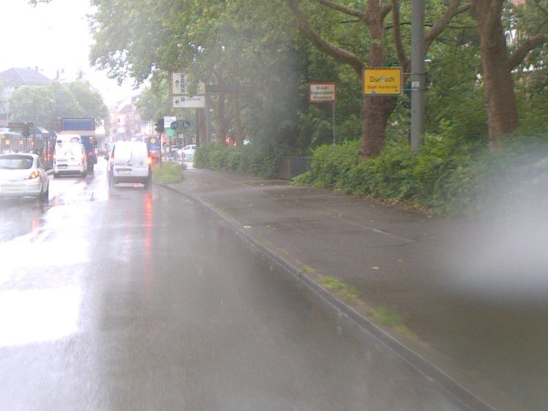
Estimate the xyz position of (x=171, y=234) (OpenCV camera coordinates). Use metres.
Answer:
(-5.65, 1.50, 56.56)

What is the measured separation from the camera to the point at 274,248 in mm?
15737

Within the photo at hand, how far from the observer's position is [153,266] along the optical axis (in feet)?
184

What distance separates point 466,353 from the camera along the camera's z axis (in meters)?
7.62

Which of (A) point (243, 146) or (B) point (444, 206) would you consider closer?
(B) point (444, 206)

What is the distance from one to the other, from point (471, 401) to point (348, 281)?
5.08 metres

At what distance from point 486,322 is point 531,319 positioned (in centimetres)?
43

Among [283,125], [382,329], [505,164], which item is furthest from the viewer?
[283,125]

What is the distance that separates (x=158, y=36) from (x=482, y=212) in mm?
29599

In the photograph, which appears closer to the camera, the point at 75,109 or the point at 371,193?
the point at 371,193

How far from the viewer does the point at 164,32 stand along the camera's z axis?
148 feet

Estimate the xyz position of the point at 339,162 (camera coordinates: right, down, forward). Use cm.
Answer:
(209, -135, 3355)

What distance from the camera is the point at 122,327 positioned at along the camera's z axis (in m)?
8.93

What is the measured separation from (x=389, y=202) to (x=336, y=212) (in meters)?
1.48

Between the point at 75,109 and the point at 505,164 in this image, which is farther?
the point at 75,109

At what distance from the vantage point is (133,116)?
55935 millimetres

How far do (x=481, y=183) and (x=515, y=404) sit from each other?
13.1 meters

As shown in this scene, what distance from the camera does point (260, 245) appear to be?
56.2 feet

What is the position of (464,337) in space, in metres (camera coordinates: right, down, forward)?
(1.45, 0.96, 8.18)

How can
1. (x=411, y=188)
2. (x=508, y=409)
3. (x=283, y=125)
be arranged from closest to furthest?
(x=508, y=409) → (x=411, y=188) → (x=283, y=125)

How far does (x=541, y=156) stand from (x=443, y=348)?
9.42m

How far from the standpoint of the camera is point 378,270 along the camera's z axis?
12508 mm

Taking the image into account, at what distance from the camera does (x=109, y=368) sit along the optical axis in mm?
7371
